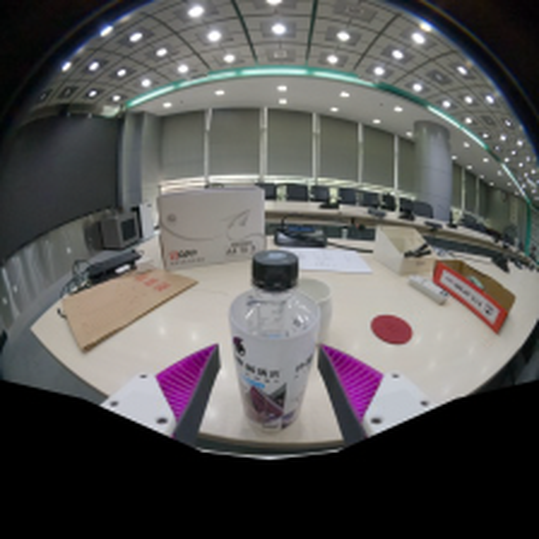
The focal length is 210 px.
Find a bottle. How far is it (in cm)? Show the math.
Location: (273, 326)
Edges: (234, 341), (314, 341)
Size in pixels = 314 - 234 = 80 px
True size: about 5.3 cm
Depth = focal length * true size / size in pixels = 210 * 5.3 / 80 = 13.9 cm
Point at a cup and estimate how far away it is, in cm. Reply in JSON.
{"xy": [314, 289], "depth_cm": 34.5}
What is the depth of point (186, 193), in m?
0.509
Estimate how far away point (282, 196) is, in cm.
488.8
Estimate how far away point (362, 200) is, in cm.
505.3
